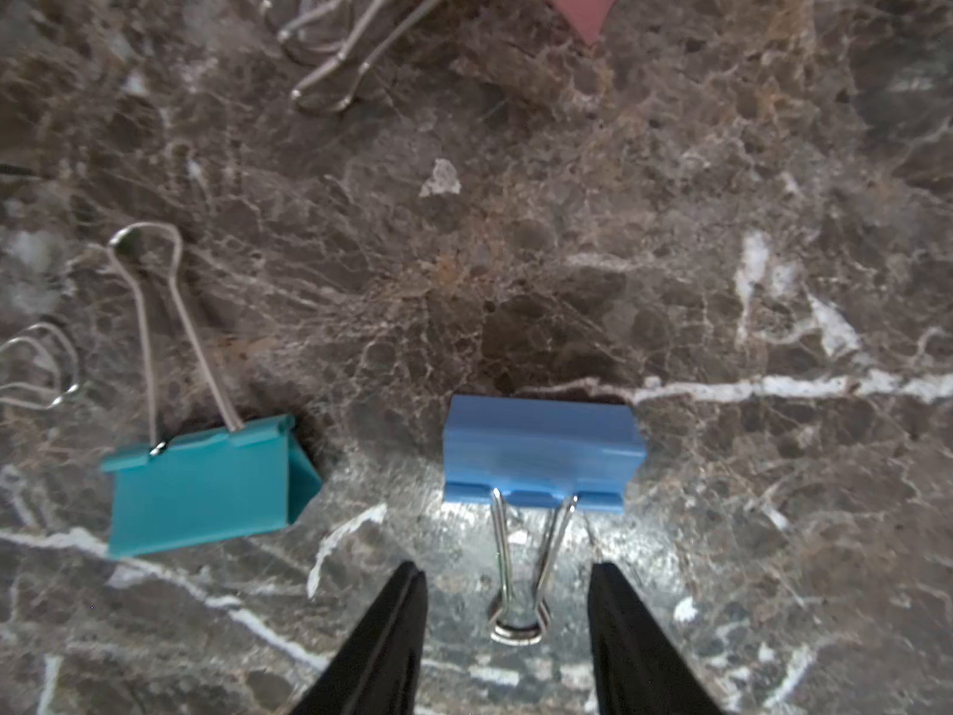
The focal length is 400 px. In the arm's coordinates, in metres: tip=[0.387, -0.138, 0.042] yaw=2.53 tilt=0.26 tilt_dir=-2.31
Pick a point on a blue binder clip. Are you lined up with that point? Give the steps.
Blue binder clip: pixel (533, 453)
Spot straight below the gripper: (504, 513)
Offset right in the picture ~ 0.007 m
Offset up in the picture ~ 0.025 m
Picture right, in the arm's axes = (cos(yaw), sin(yaw)) = (cos(2.53), sin(2.53)) = (-0.819, 0.574)
Picture up, in the arm's axes = (-sin(yaw), cos(yaw)) = (-0.574, -0.819)
Move = offset right * picture right + offset up * picture up = 0.007 * (-0.819, 0.574) + 0.025 * (-0.574, -0.819) = (-0.020, -0.016) m
New position = tip + move = (0.387, -0.138) + (-0.020, -0.016) = (0.367, -0.154) m
Length of the move = sqrt((-0.020)**2 + (-0.016)**2) = 0.026 m
Lined up (within 0.02 m)? 0.026 >= 0.02, so no
